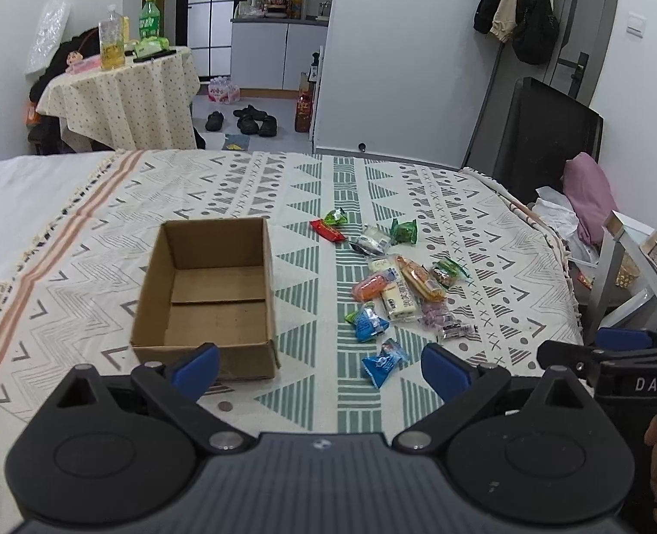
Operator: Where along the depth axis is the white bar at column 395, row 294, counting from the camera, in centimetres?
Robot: Somewhere near 46.0 centimetres.
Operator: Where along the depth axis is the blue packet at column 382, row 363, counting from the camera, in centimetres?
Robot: Somewhere near 37.5 centimetres.
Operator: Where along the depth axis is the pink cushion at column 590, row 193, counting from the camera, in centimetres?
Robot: Somewhere near 67.9 centimetres.
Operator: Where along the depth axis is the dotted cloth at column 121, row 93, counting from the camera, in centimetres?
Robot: Somewhere near 71.6 centimetres.
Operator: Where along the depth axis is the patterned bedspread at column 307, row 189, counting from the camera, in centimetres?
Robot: Somewhere near 70.1 centimetres.
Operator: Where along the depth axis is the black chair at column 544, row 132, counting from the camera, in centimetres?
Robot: Somewhere near 72.8 centimetres.
